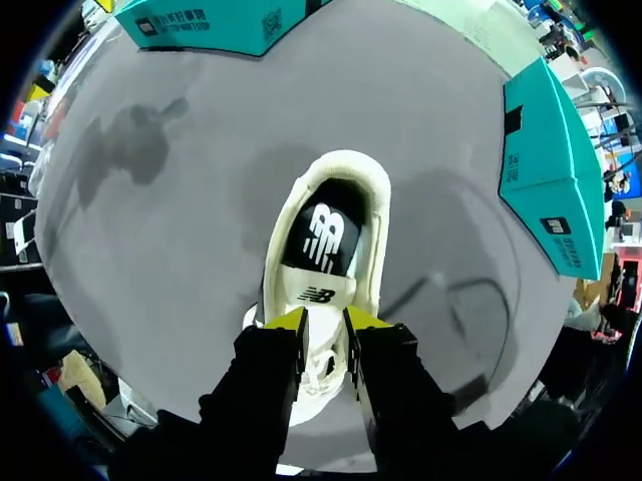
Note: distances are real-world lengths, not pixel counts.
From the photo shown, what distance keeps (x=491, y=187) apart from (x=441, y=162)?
101 millimetres

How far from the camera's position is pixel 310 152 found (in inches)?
8.66

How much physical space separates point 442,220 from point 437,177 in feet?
0.18

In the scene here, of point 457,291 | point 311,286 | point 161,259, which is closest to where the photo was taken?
point 311,286

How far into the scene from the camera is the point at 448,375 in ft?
0.78

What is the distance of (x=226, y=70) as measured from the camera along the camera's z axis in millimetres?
210

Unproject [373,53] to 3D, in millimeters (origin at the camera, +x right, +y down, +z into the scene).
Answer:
(71, -263, 228)

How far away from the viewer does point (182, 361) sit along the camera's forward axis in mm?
201

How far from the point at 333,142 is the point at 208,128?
6.09 inches

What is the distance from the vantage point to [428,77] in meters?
0.23

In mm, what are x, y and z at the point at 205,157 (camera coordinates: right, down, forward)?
(-140, -85, 209)

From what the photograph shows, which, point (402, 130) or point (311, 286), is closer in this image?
point (311, 286)

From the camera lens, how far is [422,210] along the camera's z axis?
0.23 m

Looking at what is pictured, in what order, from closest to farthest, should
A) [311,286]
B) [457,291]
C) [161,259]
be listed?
[311,286] → [161,259] → [457,291]

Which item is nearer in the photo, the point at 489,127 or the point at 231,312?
the point at 231,312

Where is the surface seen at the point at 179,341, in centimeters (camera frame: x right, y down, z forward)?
(-19.2, 14.5, 20.2)

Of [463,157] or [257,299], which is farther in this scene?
[463,157]

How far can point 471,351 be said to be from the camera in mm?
242

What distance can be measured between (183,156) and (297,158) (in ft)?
0.47

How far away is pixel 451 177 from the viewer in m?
0.24

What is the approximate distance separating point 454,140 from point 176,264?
395 mm

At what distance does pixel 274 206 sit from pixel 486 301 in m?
0.33

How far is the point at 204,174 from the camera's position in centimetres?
20.9
